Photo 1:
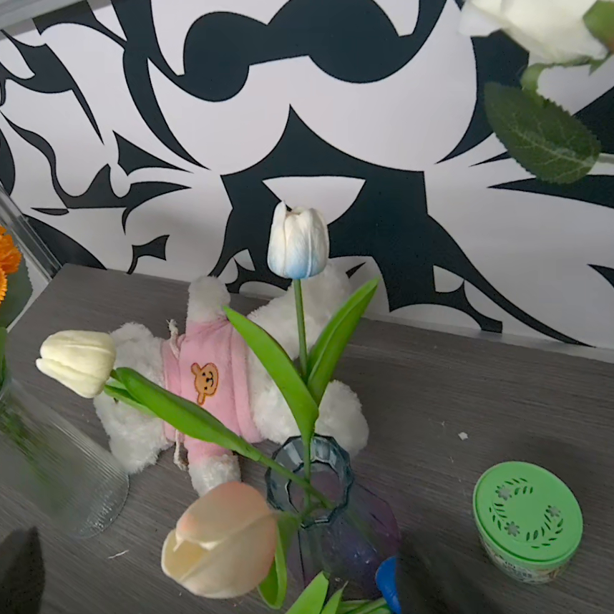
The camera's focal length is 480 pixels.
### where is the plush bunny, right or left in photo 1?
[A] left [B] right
[A] left

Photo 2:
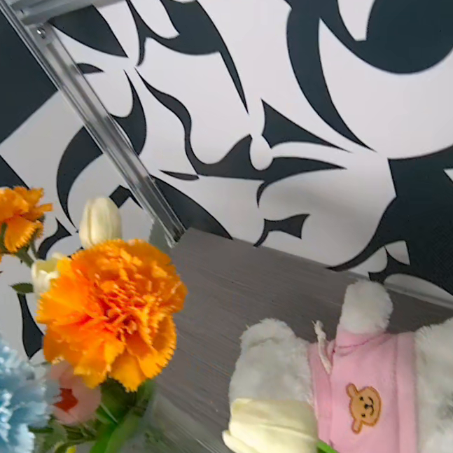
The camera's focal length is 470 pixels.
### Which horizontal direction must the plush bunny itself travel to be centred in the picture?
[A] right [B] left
[B] left

